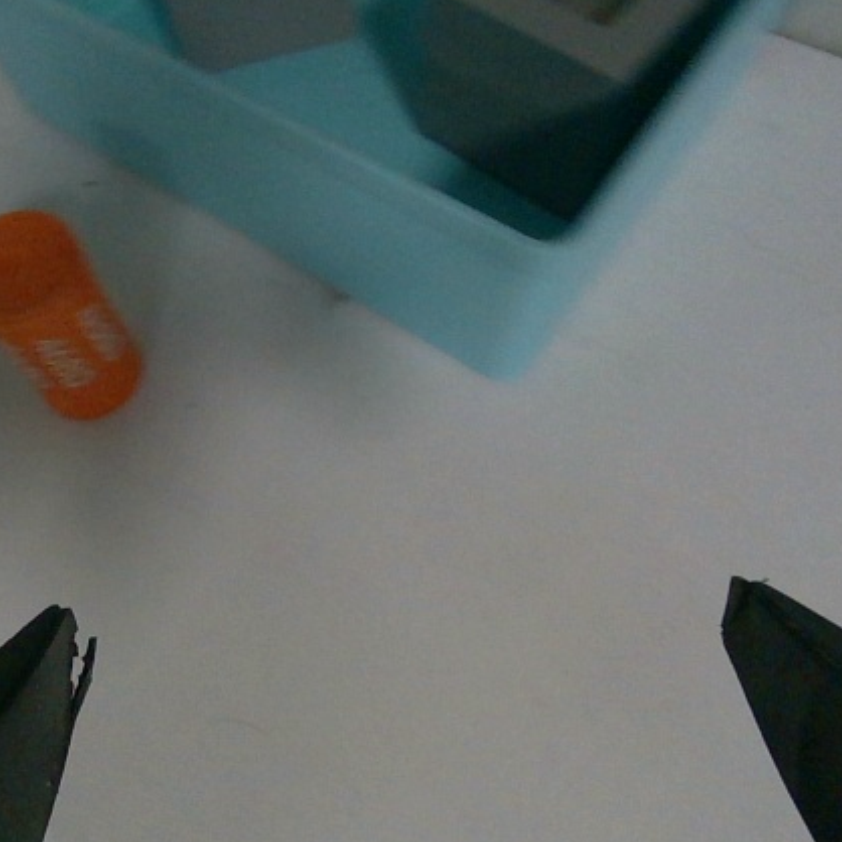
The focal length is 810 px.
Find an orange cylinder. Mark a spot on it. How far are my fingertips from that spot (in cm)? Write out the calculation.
Where the fingertips would meet: pixel (366, 613), depth: about 10.0 cm
Orange cylinder: pixel (27, 283), depth: about 27.2 cm
Ahead = object depth - fingertip depth = 27.2 - 10.0 = 17.2 cm
Right of the fingertips: about -10.2 cm
Down from the fingertips: about -7.3 cm
Straight-line distance = sqrt(ahead^2 + right^2 + down^2) = sqrt(17.2^2 + (-10.2)^2 + (-7.3)^2) = 21.3 cm
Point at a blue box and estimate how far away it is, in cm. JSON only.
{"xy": [299, 150], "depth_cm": 25.2}
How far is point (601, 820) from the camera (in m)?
0.260
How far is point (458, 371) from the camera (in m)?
0.330
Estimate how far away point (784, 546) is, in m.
0.290
